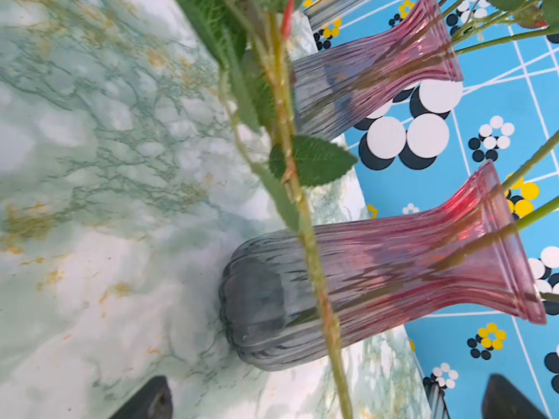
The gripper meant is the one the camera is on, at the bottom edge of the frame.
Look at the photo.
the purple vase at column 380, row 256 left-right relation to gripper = right
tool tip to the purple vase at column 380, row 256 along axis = 14.1 centimeters
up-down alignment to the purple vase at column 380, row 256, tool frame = down 6.4 centimeters
